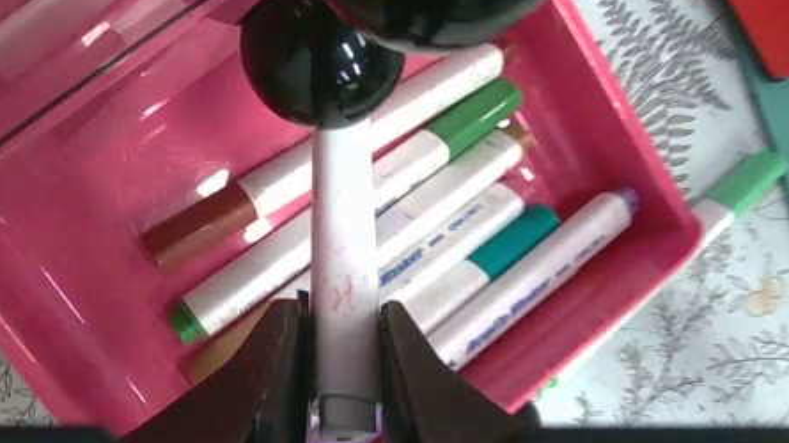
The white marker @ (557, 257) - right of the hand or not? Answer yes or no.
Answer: Yes
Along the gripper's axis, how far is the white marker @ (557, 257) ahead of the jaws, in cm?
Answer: 5.1 centimetres
